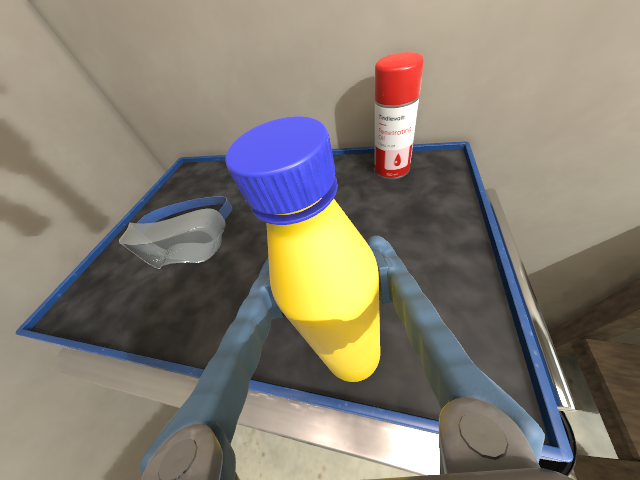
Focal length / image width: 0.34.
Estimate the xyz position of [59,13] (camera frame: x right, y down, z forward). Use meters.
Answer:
(-0.464, -0.403, 0.422)

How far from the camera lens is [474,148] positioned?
46.6 cm

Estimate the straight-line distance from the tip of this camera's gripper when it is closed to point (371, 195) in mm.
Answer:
277

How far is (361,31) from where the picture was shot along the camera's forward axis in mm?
362

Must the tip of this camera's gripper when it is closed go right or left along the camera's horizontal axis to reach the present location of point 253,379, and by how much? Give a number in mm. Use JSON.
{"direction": "left", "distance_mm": 81}

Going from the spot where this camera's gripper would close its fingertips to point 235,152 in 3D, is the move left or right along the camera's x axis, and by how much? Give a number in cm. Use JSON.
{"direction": "left", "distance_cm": 3.3}

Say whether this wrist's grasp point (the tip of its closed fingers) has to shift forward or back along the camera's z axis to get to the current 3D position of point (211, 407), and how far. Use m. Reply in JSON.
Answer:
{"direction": "back", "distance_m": 0.097}

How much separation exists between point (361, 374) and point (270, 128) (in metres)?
0.221

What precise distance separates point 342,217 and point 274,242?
30 mm

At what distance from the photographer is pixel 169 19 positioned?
0.397 metres

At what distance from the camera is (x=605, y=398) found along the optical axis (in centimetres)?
71.7

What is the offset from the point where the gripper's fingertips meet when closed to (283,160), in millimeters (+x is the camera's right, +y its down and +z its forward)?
(-16, -41, -109)

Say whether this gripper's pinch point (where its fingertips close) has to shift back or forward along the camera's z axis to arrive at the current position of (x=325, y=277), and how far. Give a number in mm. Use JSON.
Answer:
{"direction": "back", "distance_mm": 76}

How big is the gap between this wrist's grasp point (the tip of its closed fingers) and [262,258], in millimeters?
221

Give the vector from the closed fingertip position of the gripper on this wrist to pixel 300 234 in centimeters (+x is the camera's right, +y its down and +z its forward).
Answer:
(-1.3, -2.1, -8.8)

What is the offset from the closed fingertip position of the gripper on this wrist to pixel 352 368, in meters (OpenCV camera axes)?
(0.021, 0.086, 0.018)

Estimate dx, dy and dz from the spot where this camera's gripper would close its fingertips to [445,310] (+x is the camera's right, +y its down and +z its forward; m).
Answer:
(0.140, 0.064, 0.101)

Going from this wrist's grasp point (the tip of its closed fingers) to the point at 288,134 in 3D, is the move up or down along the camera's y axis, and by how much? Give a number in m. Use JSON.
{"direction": "up", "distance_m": 0.052}

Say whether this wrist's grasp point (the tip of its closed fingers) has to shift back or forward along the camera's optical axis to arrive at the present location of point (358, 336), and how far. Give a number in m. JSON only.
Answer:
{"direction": "back", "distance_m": 0.035}
